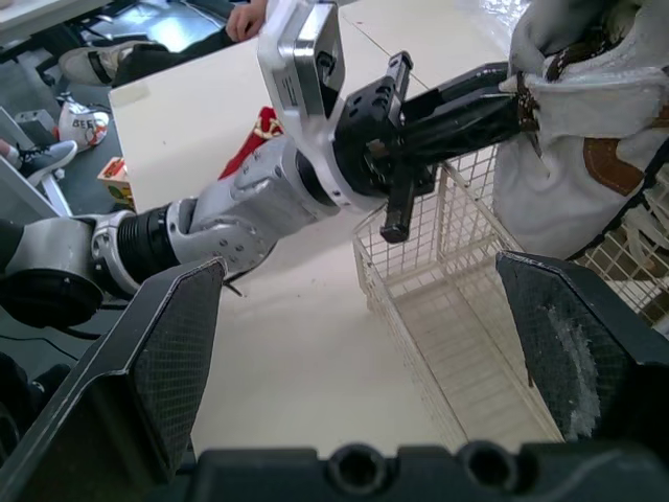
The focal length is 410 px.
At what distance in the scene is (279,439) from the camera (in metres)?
0.31

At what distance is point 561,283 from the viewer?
2.94 inches

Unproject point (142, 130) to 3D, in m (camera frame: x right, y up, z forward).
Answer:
(-0.268, 0.167, 0.558)

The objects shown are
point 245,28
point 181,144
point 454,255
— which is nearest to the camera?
point 454,255

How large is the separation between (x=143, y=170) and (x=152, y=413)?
509 mm

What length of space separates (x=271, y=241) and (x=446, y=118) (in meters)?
0.14

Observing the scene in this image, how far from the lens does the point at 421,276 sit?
37.0 cm

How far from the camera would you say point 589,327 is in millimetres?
67

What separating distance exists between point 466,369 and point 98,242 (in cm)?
28.5

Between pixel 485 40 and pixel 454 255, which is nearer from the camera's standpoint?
pixel 454 255

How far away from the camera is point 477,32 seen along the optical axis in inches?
23.04

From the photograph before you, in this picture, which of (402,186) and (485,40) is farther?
(485,40)

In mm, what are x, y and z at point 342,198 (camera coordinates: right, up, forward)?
(3, 29, 225)

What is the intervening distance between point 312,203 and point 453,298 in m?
0.17

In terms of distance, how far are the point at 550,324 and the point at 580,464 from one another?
36 millimetres

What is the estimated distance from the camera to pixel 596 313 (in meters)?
0.07

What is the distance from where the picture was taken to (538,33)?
0.17 m

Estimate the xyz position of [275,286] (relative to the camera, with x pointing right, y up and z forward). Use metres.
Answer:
(-0.058, -0.032, 0.383)

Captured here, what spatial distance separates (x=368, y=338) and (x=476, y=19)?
0.53m

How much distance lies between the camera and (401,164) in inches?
8.37

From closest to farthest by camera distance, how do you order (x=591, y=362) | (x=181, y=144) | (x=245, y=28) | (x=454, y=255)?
(x=591, y=362) < (x=454, y=255) < (x=181, y=144) < (x=245, y=28)

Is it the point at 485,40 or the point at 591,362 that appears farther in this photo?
the point at 485,40

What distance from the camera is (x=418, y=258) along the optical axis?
380 mm
